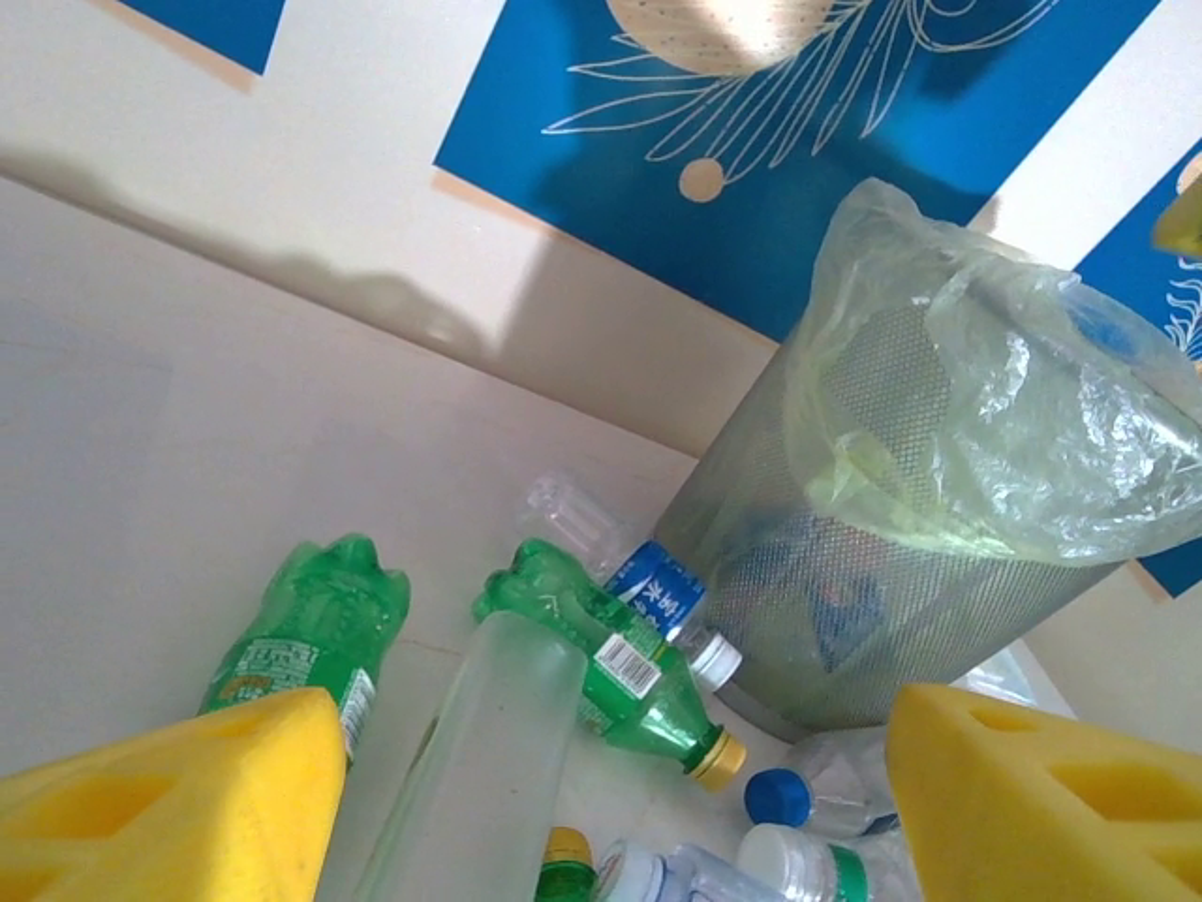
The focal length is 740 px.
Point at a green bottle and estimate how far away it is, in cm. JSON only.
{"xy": [641, 703], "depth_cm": 36.3}
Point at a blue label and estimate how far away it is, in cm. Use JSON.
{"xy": [652, 583], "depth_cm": 42.0}
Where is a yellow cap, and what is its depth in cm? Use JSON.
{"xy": [720, 765], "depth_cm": 36.9}
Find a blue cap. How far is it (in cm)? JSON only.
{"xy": [774, 797], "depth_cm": 37.7}
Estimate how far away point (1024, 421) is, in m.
0.316
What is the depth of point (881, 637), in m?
0.412
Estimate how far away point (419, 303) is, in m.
0.608
